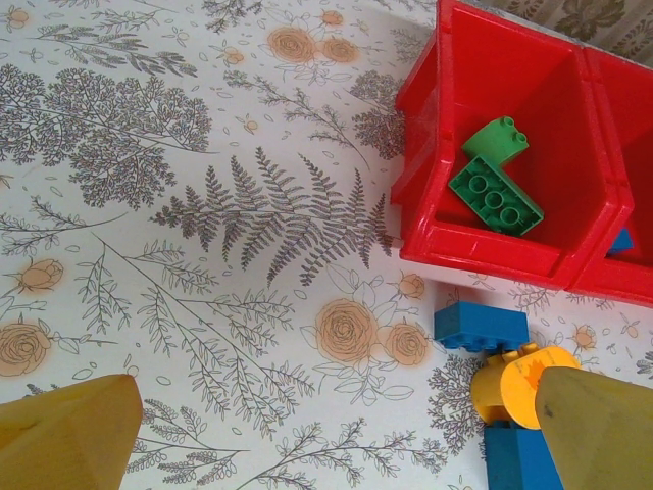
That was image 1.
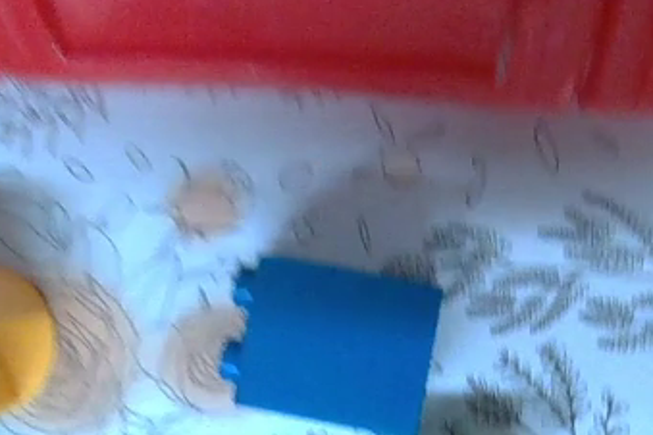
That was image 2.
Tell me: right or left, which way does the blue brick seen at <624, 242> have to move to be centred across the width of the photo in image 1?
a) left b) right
a
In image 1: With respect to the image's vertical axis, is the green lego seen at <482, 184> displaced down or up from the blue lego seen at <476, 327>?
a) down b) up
b
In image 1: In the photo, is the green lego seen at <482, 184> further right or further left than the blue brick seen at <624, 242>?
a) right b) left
b
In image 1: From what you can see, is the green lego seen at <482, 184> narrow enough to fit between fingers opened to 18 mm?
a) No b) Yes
a
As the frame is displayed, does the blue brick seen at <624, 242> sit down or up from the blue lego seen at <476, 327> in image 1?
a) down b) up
b
